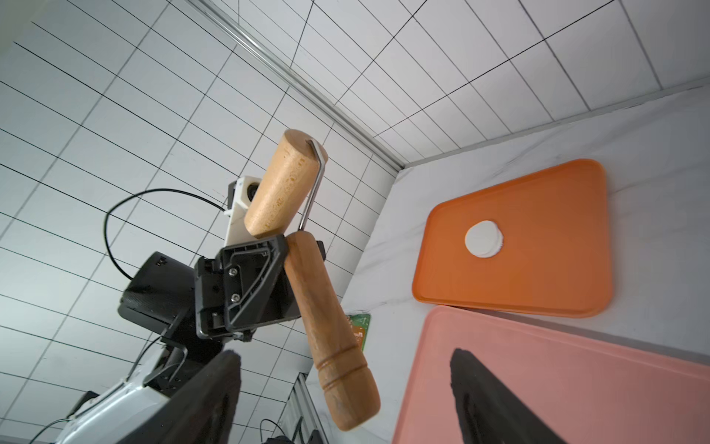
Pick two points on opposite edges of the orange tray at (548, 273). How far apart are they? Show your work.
Real size: about 23.1 cm
Edge pixels: (506, 182), (513, 311)
Size in pixels = sqrt((513 - 506)^2 + (311 - 182)^2) = 129 px
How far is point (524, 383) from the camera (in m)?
0.313
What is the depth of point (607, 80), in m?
0.387
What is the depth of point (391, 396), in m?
0.472
